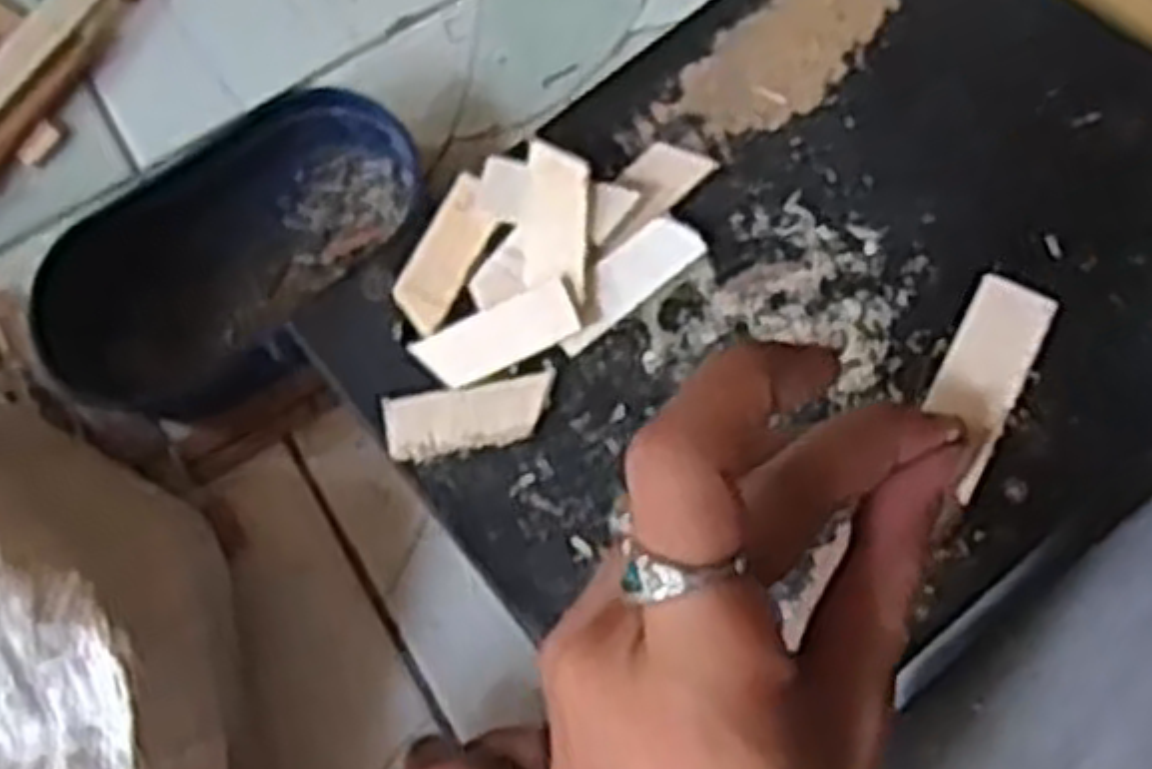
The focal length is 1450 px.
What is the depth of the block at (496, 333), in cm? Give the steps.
Opposite edges: (430, 372), (575, 300)
Actual size ≈ 5.0 cm
Size in pixels = √((575 − 430)² + (372 − 300)²) = 162 px
Depth = focal length × actual size ÷ size in pixels = 1450 × 5.0 ÷ 162 = 44.8 cm
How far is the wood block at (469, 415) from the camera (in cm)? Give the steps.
Opposite edges: (384, 438), (551, 400)
Actual size ≈ 5.2 cm
Size in pixels = √((551 − 384)² + (438 − 400)²) = 171 px
Depth = focal length × actual size ÷ size in pixels = 1450 × 5.2 ÷ 171 = 44.1 cm
